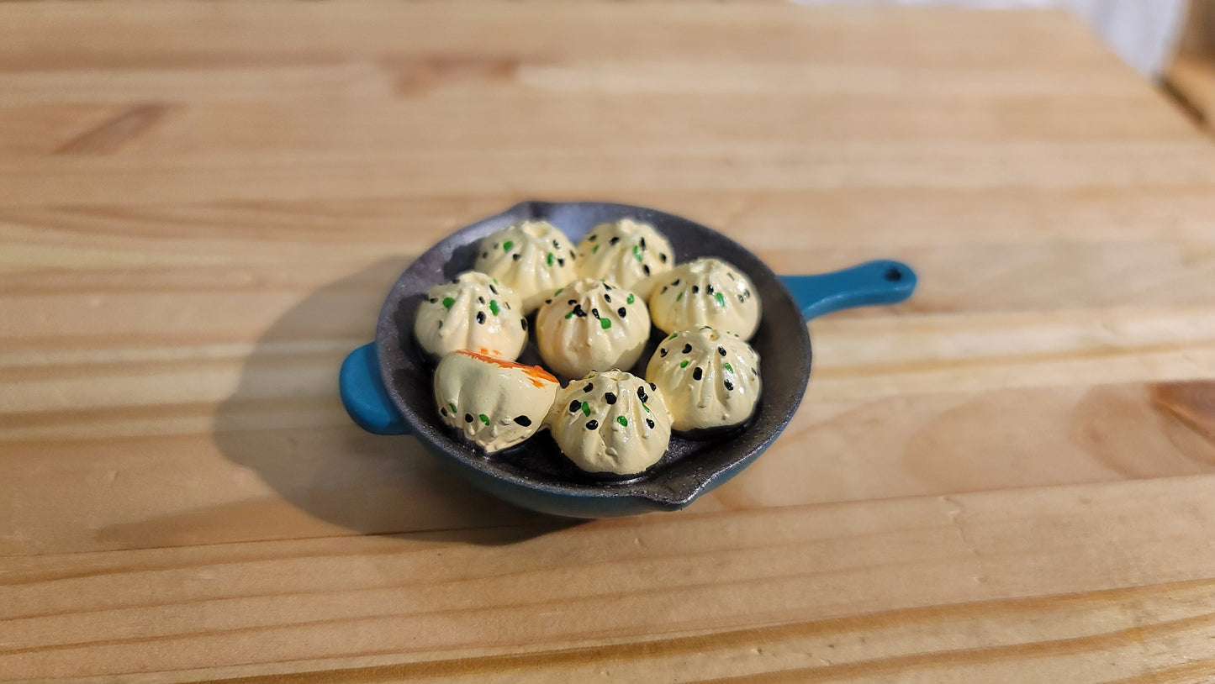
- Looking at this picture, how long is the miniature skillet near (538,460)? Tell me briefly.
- Around 70 mm long.
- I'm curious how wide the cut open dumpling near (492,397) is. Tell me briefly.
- The cut open dumpling near (492,397): about 13 mm.
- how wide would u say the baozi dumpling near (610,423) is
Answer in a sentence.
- I'd say 14 mm.
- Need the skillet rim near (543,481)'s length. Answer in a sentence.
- It's about 50 mm long.
